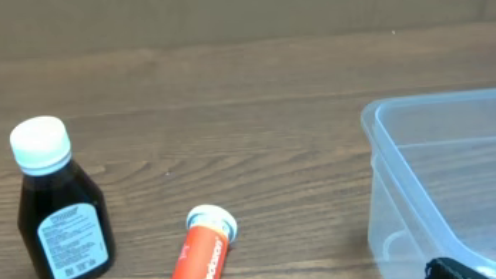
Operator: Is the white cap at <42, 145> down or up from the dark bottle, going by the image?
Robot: up
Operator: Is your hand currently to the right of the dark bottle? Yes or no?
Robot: yes
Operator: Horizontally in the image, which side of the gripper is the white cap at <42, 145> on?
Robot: left
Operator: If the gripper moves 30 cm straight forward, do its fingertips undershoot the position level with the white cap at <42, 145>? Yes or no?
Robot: no
